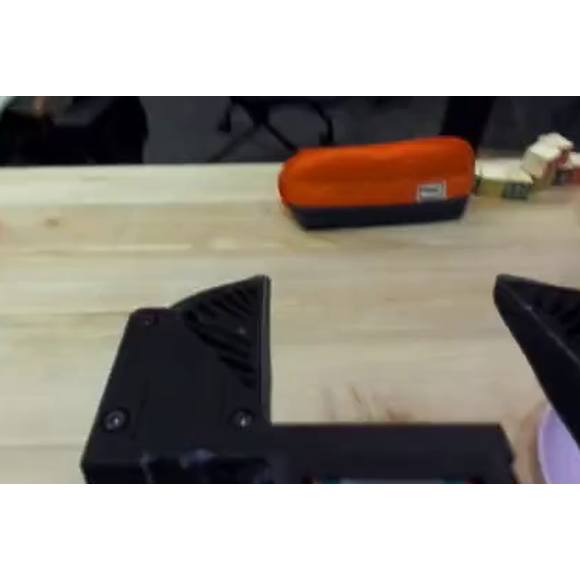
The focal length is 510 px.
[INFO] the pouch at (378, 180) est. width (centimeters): 9.0
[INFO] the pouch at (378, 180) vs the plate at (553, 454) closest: plate
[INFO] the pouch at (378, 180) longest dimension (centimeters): 22.6
